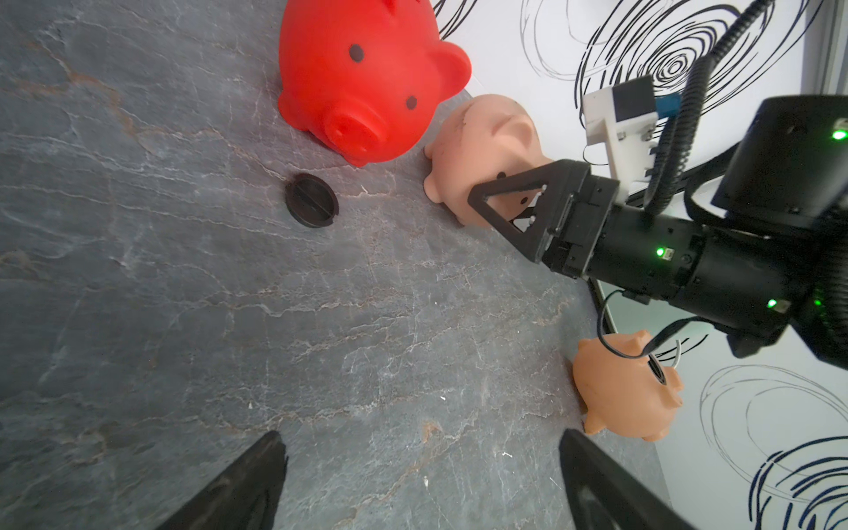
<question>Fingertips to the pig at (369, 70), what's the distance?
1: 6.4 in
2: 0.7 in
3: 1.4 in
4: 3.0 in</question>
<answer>1</answer>
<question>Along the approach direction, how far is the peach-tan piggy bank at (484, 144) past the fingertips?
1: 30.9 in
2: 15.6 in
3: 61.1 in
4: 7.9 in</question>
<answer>4</answer>
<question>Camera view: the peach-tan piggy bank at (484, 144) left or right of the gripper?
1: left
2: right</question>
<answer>2</answer>
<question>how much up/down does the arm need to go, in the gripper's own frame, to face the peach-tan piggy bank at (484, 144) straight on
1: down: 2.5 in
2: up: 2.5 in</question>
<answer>2</answer>
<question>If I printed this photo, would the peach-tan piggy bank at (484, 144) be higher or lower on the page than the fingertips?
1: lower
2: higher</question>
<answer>2</answer>
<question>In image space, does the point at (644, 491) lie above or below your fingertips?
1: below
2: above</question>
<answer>1</answer>
